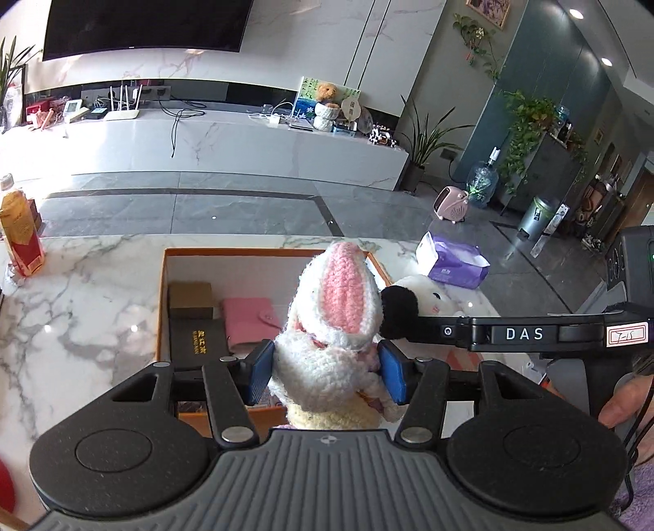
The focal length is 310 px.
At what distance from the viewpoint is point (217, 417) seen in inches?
2.56

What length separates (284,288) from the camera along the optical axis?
0.436 metres

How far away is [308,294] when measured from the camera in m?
0.137

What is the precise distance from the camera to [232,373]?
9.7 centimetres

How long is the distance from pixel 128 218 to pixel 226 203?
471 mm

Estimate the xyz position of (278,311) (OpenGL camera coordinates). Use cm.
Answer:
(-7.4, -5.6, -45.4)

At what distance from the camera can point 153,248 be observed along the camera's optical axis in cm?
47.2

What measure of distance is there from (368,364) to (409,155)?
2.133 metres

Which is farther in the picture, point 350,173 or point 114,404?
point 350,173

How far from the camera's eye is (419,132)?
6.065 ft

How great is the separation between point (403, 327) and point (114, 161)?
1708mm

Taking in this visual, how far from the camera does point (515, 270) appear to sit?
6.024 feet

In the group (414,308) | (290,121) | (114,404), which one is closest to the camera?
(114,404)

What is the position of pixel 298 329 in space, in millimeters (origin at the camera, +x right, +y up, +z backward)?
(-13, -25, -136)

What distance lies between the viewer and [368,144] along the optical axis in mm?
1732

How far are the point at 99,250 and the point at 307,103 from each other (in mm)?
1582

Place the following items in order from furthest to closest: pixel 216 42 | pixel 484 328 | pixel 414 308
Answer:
pixel 216 42, pixel 414 308, pixel 484 328

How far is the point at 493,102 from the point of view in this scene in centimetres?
195.8

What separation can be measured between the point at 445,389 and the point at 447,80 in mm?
2388

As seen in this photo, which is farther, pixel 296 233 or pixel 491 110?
pixel 491 110

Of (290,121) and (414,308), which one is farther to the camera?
(290,121)

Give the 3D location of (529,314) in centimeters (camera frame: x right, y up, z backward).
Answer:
(117.4, -23.5, -148.6)

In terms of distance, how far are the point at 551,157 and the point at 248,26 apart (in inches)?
110.67
